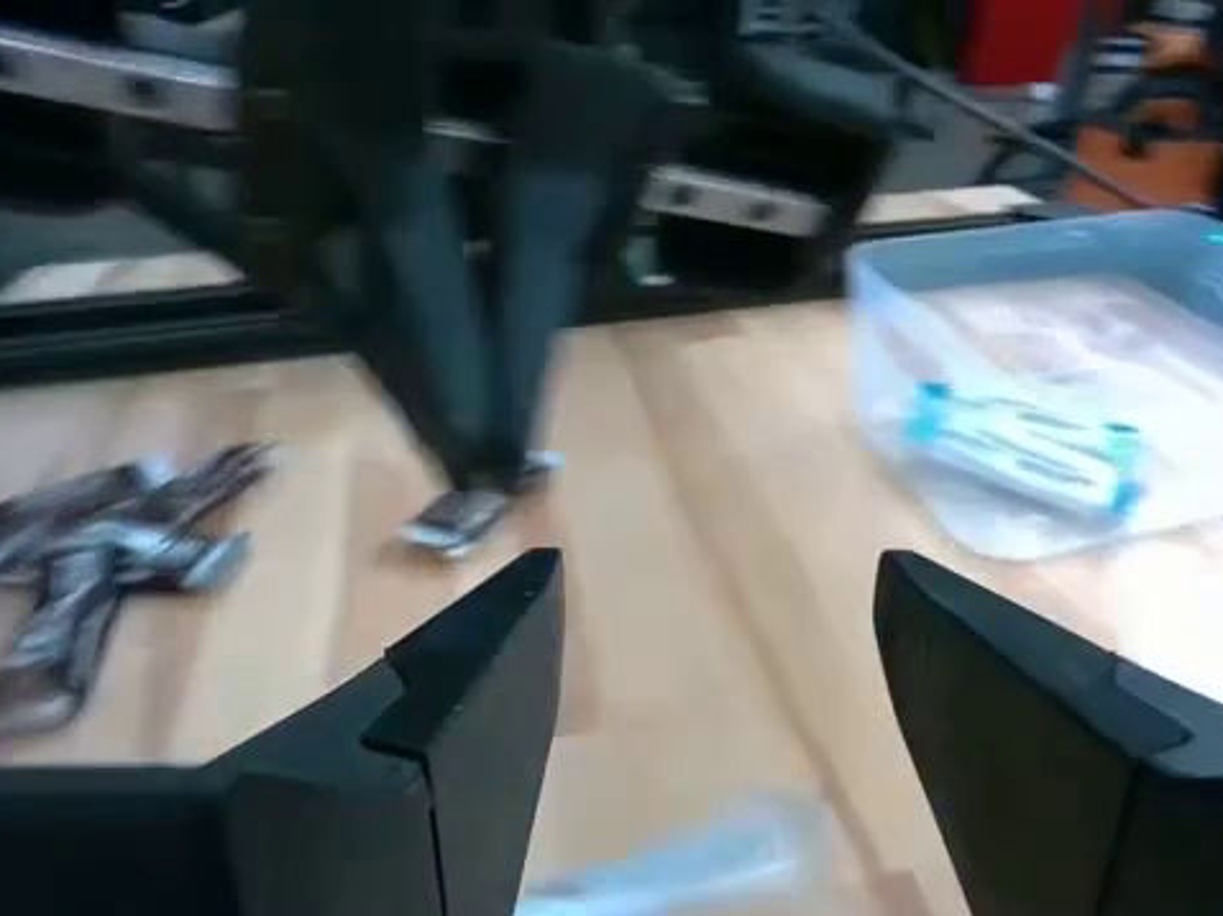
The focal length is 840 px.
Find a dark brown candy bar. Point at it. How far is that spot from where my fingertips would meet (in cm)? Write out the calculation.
Where the fingertips would meet: pixel (745, 598), depth: about 10.9 cm
Dark brown candy bar: pixel (39, 687), depth: about 25.3 cm
Ahead = object depth - fingertip depth = 25.3 - 10.9 = 14.4 cm
Right of the fingertips: about -20.2 cm
Down from the fingertips: about 5.2 cm
Straight-line distance = sqrt(ahead^2 + right^2 + down^2) = sqrt(14.4^2 + (-20.2)^2 + 5.2^2) = 25.3 cm
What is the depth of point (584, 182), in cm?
14.2
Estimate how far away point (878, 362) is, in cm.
37.6
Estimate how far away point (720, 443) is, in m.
0.384
